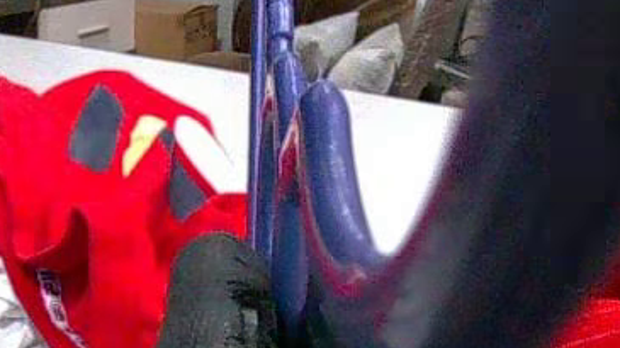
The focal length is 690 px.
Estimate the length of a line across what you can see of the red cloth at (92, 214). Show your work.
Physical size ≈ 11.0 cm
Endpoints: (5, 267), (187, 159)
Apparent size = √((187 − 5)² + (267 − 159)²) = 212 px
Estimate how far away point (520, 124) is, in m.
0.042
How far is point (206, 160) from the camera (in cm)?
39.8
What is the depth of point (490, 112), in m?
0.043
